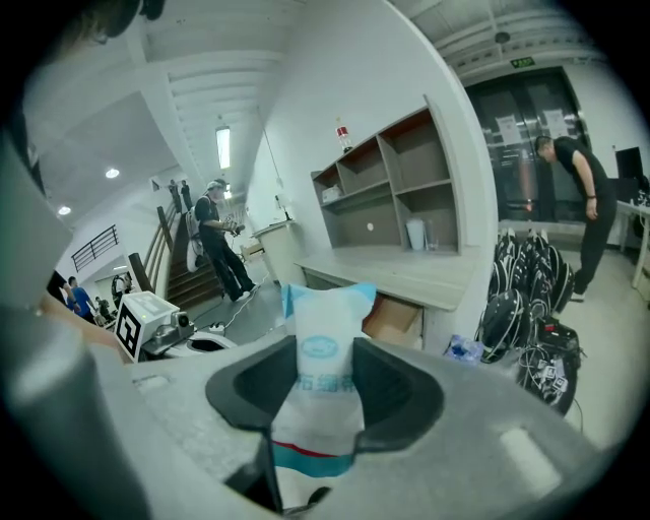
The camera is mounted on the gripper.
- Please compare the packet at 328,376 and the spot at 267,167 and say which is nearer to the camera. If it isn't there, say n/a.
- the packet at 328,376
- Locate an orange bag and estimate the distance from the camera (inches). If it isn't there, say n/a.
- n/a
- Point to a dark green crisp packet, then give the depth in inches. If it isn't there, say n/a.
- n/a
